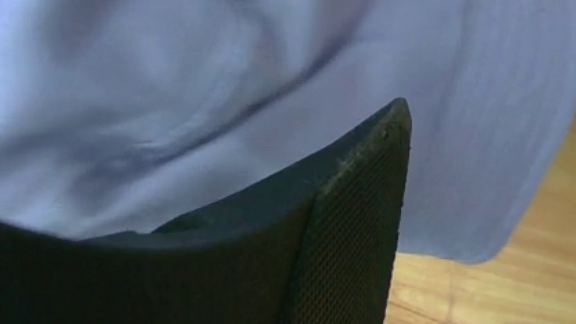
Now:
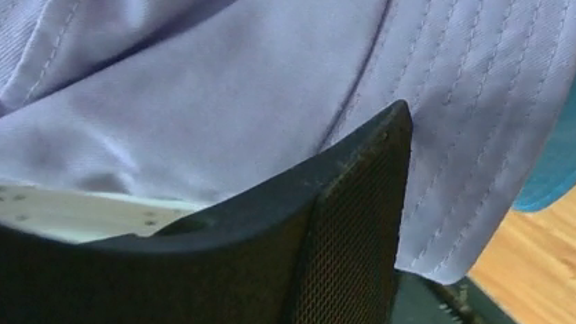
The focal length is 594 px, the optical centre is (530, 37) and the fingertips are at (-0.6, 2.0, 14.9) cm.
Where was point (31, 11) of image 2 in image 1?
[223, 55]
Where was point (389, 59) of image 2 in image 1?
[459, 97]
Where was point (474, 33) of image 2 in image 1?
[514, 80]
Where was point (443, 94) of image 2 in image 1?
[492, 126]
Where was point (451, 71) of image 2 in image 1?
[498, 105]
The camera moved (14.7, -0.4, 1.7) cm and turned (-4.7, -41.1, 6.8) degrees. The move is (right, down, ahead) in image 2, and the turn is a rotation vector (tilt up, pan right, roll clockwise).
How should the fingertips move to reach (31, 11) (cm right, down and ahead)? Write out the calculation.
Same point in image 1: (223, 55)
Lens distortion: small
With the camera's turn undone = (223, 55) rotated by (4.7, 41.1, -6.8) degrees = (676, 13)
Parallax in x = 676 - 31 = 645 px
Pixels from centre = 676 - 530 = 146 px
Depth = (focal length * move right - pixels from centre * move ahead) / parallax = (594 * 14.7 - 146 * 1.7) / 645 = (8731.8 - 248.2) / 645 = 8483.6 / 645 = 13.2 cm
Right of the camera ≈ -11.3 cm
Down from the camera ≈ -0.6 cm
Offset = (right, down, depth) - fingertips = (-11.3, -0.6, 13.2) - (-0.6, 2.0, 14.9) = (-10.7, -2.6, -1.7) cm
Would the fingertips close on that exact spot? no
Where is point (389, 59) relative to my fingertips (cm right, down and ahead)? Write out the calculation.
Same point in image 1: (459, 97)
Lens distortion: small
With the camera's turn undone = (459, 97) rotated by (4.7, 41.1, -6.8) degrees = (940, 33)
Parallax in x = 940 - 389 = 551 px
Pixels from centre = 940 - 530 = 410 px
Depth = (focal length * move right - pixels from centre * move ahead) / parallax = (594 * 14.7 - 410 * 1.7) / 551 = (8731.8 - 697) / 551 = 8034.8 / 551 = 14.6 cm
Right of the camera = (x - centre x) * depth / focal length = (389 - 530) * 14.6 / 594 = -3.5 cm
Down from the camera = (y - centre y) * depth / focal length = (59 - 37) * 14.6 / 594 = 0.5 cm
Offset = (right, down, depth) - fingertips = (-3.5, 0.5, 14.6) - (-0.6, 2.0, 14.9) = (-2.9, -1.5, -0.3) cm
Would the fingertips close on that exact spot? maybe
